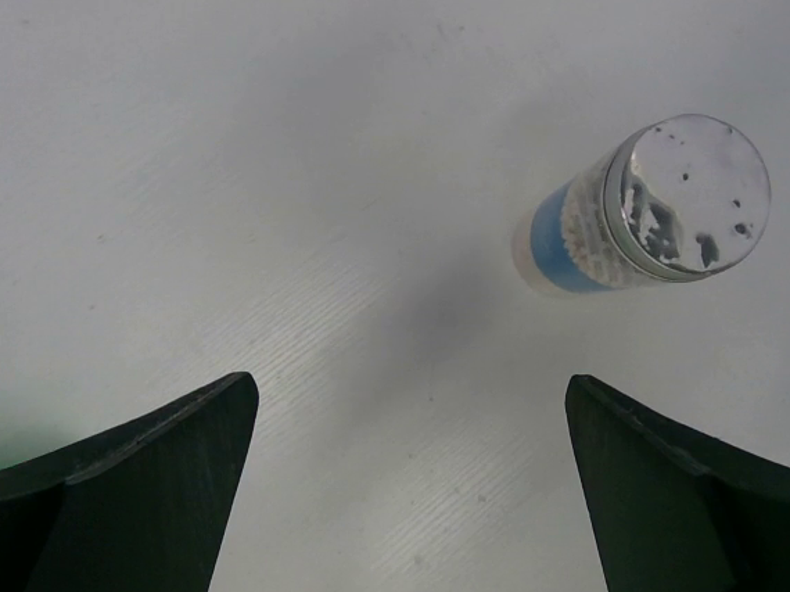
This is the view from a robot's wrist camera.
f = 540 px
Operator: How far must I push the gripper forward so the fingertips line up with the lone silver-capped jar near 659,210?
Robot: 6.4 cm
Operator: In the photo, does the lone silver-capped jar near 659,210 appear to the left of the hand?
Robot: No
